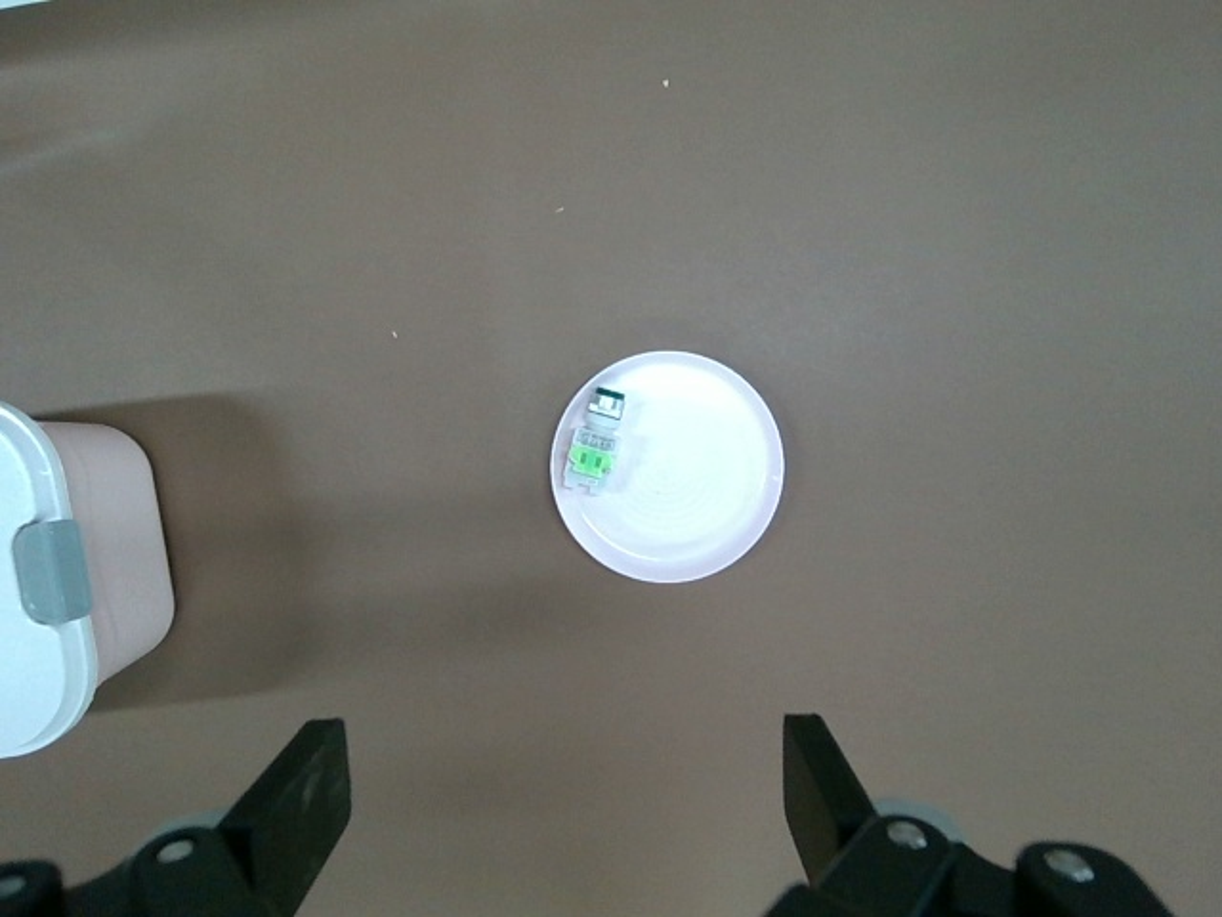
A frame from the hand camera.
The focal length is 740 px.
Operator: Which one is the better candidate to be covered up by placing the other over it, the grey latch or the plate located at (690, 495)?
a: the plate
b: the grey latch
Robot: b
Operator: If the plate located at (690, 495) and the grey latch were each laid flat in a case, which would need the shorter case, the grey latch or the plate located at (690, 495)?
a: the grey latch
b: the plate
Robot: a
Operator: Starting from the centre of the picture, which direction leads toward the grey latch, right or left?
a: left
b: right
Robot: a
